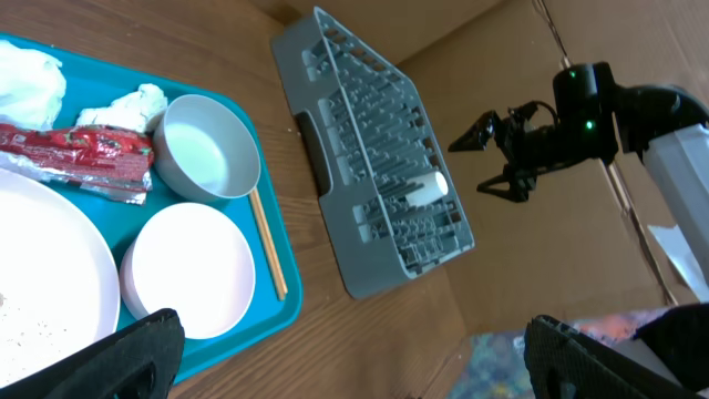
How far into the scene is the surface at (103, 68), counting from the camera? ~34.2 centimetres
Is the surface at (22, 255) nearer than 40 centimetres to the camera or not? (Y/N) Y
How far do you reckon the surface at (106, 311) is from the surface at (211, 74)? ~33.6 centimetres
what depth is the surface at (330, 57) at ~59.0 centimetres
